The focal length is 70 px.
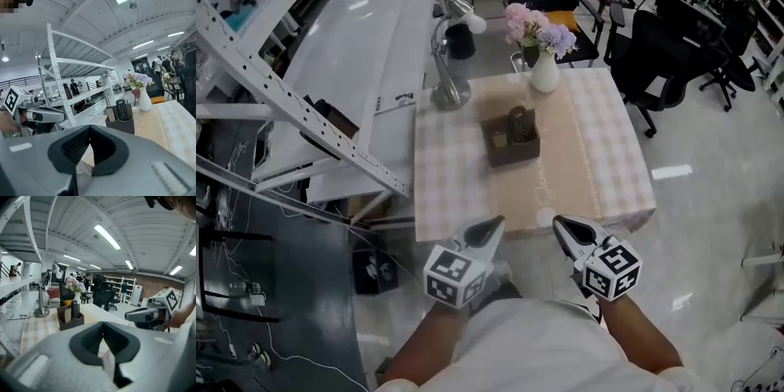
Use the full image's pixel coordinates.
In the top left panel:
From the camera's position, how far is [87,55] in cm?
138.3

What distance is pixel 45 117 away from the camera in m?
0.138

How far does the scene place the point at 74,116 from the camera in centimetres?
112.9

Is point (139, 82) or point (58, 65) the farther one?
point (58, 65)

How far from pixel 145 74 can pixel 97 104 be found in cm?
131.0

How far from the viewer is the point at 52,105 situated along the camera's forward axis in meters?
0.781

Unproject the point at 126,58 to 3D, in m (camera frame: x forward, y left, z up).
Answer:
(4.620, -2.370, 3.155)

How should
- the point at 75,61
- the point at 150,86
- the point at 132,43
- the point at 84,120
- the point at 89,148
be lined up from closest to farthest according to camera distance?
the point at 89,148 < the point at 75,61 < the point at 84,120 < the point at 150,86 < the point at 132,43

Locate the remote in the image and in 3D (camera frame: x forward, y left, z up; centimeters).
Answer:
[121, 110], at (36.9, -13.0, -6.9)

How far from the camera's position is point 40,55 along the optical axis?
0.723 metres

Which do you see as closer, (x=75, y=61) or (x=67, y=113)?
(x=67, y=113)

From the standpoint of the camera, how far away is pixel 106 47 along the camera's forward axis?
2.892 metres

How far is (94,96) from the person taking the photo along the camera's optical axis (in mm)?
4982

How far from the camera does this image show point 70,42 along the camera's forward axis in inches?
29.83

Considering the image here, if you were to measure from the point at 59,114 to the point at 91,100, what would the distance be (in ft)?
13.971

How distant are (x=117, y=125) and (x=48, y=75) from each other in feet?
3.295

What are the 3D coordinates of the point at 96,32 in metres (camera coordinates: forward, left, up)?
(1.710, -0.005, 2.285)

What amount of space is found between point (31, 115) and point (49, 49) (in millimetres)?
652
